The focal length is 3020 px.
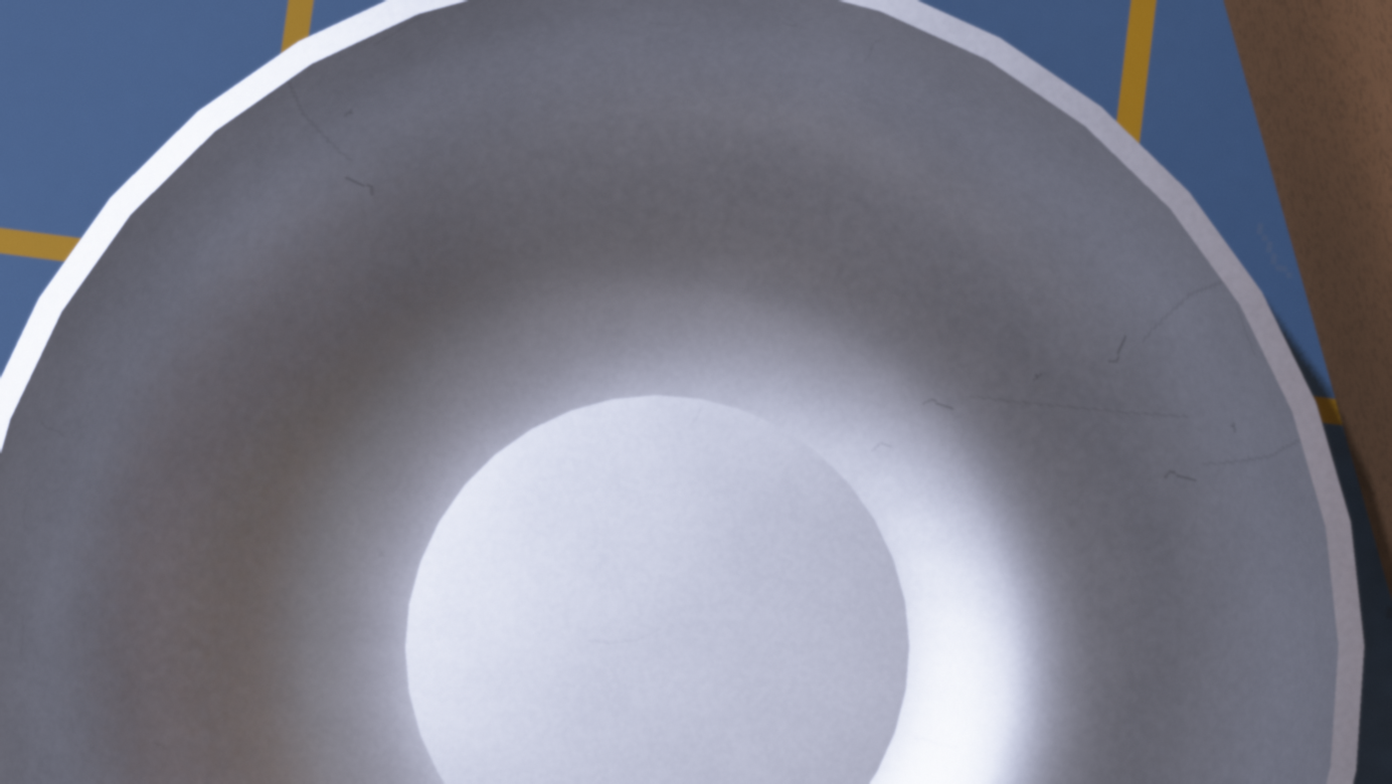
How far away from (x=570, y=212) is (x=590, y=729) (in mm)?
68

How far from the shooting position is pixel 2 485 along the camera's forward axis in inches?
14.10

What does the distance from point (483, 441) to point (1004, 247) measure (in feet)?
0.242

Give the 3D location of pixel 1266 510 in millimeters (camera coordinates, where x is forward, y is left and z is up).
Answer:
(368, -69, -14)

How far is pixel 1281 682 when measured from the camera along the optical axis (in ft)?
1.204

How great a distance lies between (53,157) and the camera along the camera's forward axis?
408mm

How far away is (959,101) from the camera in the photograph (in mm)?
372

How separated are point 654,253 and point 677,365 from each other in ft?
0.051

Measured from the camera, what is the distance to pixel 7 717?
14.30 inches

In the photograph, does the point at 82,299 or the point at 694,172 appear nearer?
the point at 82,299

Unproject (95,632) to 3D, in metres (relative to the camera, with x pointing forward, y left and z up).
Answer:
(0.378, 0.075, -0.030)

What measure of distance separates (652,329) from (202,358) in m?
0.060

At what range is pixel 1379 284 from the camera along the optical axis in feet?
1.201

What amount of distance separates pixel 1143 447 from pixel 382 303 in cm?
10.0

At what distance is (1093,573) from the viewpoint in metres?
0.391

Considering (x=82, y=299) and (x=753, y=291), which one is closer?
(x=82, y=299)

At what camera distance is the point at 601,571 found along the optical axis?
40.0 cm

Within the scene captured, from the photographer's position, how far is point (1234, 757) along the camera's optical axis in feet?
1.225

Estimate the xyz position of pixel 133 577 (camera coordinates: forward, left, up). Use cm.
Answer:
(38.3, 7.1, -2.4)

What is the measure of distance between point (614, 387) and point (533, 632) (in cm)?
3.4

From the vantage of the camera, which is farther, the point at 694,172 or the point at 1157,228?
the point at 694,172
